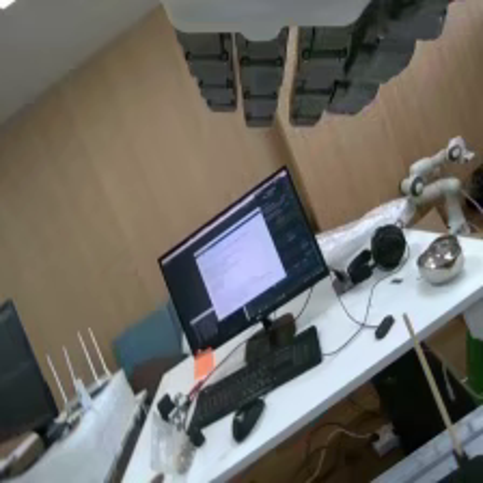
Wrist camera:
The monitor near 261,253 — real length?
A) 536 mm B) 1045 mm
A)
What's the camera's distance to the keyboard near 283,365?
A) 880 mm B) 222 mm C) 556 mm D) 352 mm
A)
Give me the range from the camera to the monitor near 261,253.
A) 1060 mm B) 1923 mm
A)
